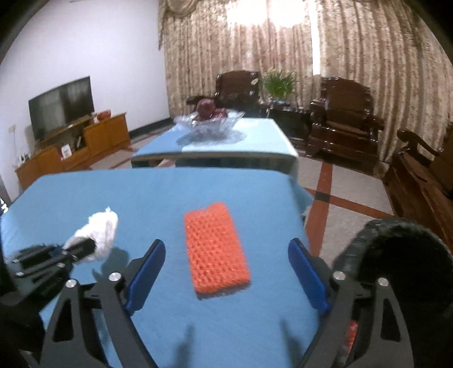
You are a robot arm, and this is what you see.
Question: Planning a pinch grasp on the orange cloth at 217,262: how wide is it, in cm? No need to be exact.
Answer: about 6 cm

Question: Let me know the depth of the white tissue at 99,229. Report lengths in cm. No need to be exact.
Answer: about 16 cm

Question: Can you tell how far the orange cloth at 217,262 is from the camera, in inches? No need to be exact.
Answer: about 7 in

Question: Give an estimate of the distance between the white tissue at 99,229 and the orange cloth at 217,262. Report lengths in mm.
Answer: about 146 mm

